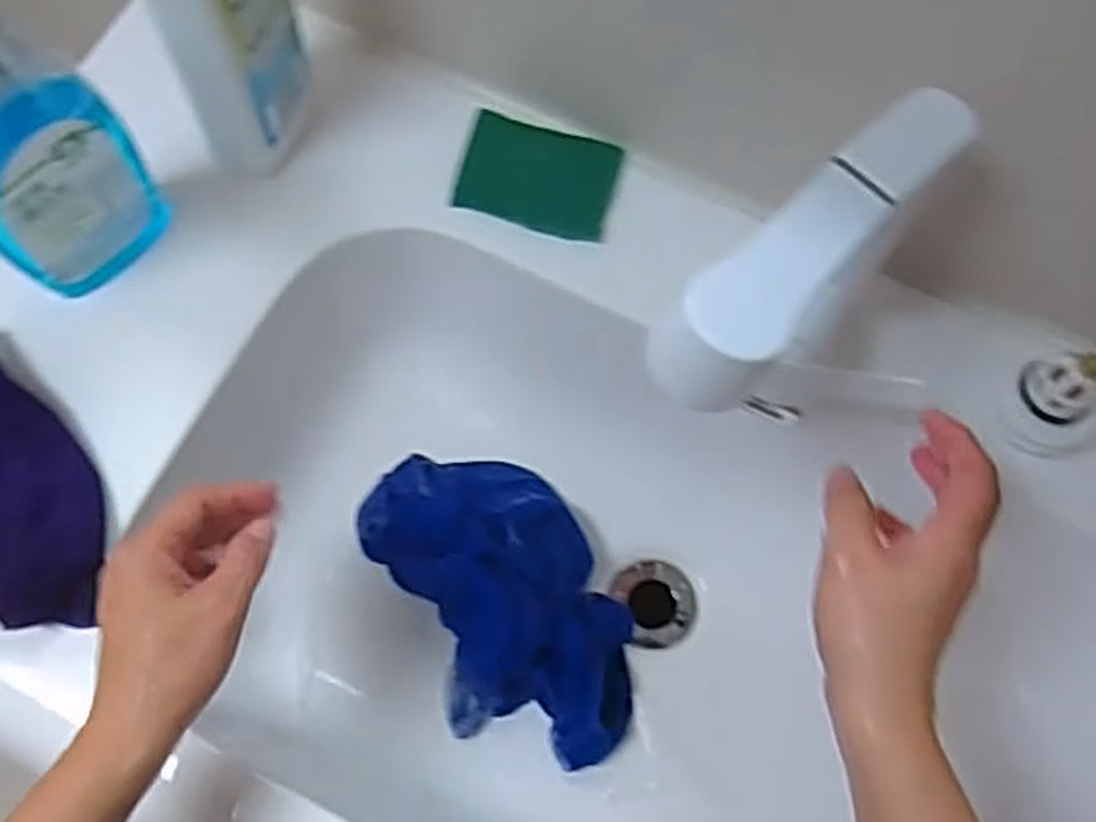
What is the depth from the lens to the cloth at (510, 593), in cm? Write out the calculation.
Edge pixels: (417, 454), (576, 771)
Real span parallel to the image plane ≈ 23.3 cm
Span in pixels = √((576 − 417)² + (771 − 454)²) = 355 px
Focal length ≈ 1000 px
Depth = focal length × real span ÷ span in pixels = 1000 × 23.3 ÷ 355 = 65.6 cm
